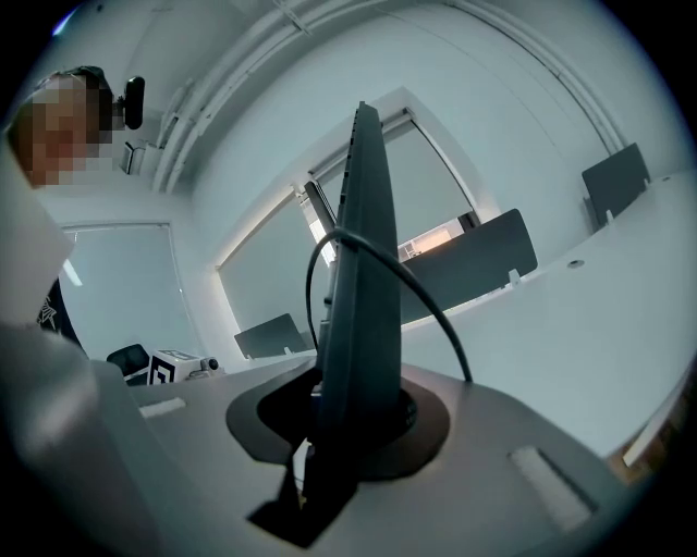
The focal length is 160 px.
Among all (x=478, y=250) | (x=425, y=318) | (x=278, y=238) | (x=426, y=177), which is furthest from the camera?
(x=278, y=238)

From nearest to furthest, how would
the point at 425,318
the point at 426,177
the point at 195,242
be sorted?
the point at 425,318 < the point at 426,177 < the point at 195,242

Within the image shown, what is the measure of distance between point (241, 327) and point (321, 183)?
1.57 meters

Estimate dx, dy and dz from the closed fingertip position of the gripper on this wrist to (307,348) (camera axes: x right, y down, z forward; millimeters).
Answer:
(-235, 388, 820)

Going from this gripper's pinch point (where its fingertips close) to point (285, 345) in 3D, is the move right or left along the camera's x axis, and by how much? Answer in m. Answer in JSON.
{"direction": "left", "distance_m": 0.402}

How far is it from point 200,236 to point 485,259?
2.42 m

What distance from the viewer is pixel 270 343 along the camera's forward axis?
1.06 metres

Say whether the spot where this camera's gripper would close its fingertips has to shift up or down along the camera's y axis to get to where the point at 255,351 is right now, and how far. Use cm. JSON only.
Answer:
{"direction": "down", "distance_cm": 57.8}

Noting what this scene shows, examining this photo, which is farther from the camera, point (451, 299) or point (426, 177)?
point (426, 177)

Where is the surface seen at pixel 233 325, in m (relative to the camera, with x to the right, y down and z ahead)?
(-1.149, 0.507, 1.423)

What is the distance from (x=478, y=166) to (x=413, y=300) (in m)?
0.64

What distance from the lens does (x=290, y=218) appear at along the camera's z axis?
106.1 centimetres

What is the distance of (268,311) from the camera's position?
126.8 cm

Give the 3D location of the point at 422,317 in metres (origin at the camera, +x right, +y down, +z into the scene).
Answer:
(0.305, 0.172, 0.633)

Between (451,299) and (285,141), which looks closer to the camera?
(451,299)

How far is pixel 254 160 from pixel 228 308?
4.579 feet

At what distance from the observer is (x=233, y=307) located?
1.50 metres

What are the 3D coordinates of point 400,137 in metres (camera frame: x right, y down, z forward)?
(0.302, -0.798, 0.761)

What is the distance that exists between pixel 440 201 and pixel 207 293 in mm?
2041

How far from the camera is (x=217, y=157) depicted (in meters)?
1.22

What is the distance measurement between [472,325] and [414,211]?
0.63m

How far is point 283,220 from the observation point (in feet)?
3.57

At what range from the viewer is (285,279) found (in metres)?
1.14

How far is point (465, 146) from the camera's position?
509mm

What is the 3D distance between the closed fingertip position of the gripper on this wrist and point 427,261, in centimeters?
58.1

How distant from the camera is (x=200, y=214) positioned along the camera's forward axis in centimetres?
144.6

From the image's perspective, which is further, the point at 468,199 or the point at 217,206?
the point at 217,206
